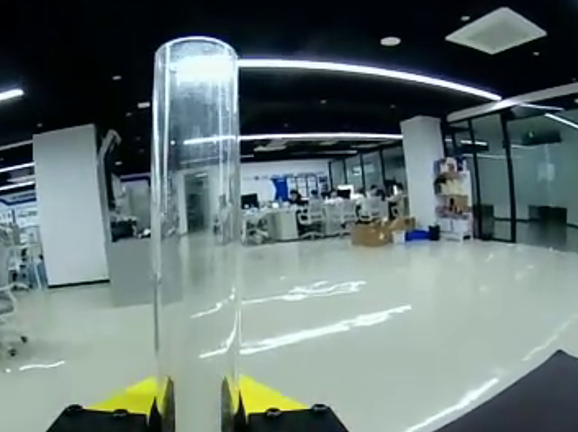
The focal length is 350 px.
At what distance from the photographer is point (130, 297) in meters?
3.344

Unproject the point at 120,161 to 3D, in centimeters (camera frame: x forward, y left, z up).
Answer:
(501.4, 263.4, 93.4)

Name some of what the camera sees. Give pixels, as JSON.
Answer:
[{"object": "clear glass test tube", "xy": [197, 297]}]

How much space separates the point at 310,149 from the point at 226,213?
19.081 feet

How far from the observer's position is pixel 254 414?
0.076 metres

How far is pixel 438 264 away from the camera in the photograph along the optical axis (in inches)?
177.10

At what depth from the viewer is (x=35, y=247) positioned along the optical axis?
13.115 feet

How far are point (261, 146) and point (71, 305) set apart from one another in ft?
11.912

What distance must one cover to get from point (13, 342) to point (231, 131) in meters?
3.115

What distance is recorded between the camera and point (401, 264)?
15.084ft

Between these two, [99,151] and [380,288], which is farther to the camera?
[99,151]

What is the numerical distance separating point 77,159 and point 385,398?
182.02 inches

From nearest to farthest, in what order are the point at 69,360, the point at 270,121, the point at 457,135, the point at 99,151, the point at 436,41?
the point at 69,360
the point at 436,41
the point at 99,151
the point at 270,121
the point at 457,135

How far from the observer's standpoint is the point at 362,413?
1.539 meters

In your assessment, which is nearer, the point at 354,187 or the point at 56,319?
the point at 56,319

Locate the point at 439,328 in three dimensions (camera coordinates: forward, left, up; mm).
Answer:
(2524, -1263, -847)

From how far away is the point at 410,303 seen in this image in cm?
314.6

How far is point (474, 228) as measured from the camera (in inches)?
220.56
